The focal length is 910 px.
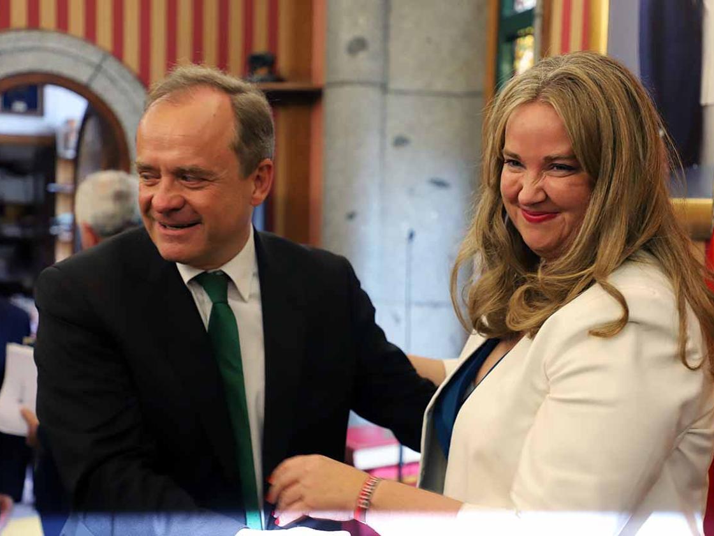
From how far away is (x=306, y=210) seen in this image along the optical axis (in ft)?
19.5

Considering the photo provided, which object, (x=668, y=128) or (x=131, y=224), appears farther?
(x=131, y=224)

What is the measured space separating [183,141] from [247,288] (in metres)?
0.33

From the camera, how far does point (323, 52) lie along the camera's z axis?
18.8ft

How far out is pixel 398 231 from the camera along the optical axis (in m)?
5.19

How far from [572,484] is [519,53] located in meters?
4.14

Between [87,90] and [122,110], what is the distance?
0.24 metres

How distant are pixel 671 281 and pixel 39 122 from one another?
866cm

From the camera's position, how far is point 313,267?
73.2 inches

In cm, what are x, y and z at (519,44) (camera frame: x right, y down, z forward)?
(90, -124, 505)

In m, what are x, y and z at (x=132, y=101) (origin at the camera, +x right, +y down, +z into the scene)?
(-1.41, -1.05, 5.72)

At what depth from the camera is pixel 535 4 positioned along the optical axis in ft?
13.6

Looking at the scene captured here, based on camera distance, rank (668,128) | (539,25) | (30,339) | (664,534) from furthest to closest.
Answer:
(539,25), (30,339), (668,128), (664,534)

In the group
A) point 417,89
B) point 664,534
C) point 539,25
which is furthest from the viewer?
point 417,89

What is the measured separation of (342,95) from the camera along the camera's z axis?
522cm

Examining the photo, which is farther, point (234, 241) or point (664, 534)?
point (234, 241)

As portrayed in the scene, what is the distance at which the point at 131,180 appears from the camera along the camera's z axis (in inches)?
126

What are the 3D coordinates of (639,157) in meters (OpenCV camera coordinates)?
(0.42, -0.16, 1.34)

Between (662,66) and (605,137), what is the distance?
4.34ft

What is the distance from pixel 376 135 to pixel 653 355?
13.2ft

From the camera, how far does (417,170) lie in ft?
17.1

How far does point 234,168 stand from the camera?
64.9 inches
